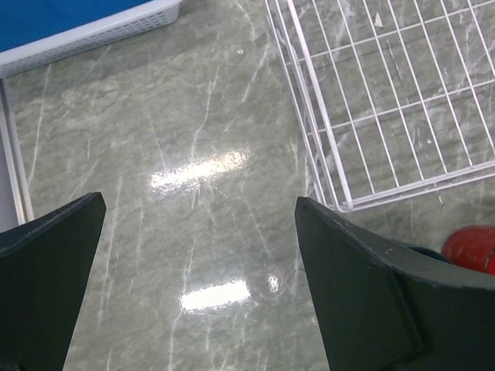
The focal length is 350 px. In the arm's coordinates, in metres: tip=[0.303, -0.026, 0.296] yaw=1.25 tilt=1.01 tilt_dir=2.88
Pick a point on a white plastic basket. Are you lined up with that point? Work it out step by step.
White plastic basket: at (89, 36)
Spot straight below the gripper: (232, 205)
Error right in the image: about -0.146 m
Error up in the image: about 0.176 m
Image right, in the arm's axes = (cos(yaw), sin(yaw)) = (cos(1.25), sin(1.25)) = (0.315, 0.949)
Image up, in the arm's axes = (-sin(yaw), cos(yaw)) = (-0.949, 0.315)
Move = error right * image right + error up * image up = -0.146 * (0.315, 0.949) + 0.176 * (-0.949, 0.315) = (-0.213, -0.083) m
Target = tip + move = (0.303, -0.026) + (-0.213, -0.083) = (0.090, -0.109) m
Length of the move = sqrt((-0.213)^2 + (-0.083)^2) = 0.229 m
Lined up (within 0.02 m)? 0.229 >= 0.02, so no
